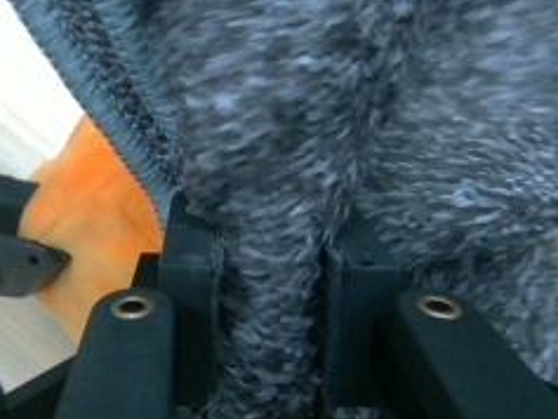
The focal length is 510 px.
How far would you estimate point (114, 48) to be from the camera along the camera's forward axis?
0.078m

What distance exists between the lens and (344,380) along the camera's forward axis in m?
0.081

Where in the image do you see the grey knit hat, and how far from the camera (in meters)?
[375,88], 0.082 meters

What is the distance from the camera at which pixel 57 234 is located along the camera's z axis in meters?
0.135

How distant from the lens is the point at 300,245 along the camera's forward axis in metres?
0.081

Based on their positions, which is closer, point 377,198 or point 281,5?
point 281,5

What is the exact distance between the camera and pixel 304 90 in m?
0.076

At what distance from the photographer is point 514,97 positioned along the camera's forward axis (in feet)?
0.353

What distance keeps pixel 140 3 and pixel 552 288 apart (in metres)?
0.099

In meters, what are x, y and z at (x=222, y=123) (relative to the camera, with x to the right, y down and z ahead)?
(-0.008, -0.013, 0.075)

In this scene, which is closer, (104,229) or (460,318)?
(460,318)

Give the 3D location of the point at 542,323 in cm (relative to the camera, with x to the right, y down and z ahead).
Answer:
(5.4, 2.4, 11.4)

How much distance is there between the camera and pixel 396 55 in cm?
8.4

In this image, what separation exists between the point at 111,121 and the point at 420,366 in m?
0.058

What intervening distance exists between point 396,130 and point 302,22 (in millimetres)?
39

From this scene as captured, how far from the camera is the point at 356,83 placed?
7.8 centimetres

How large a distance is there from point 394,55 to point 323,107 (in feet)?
0.052
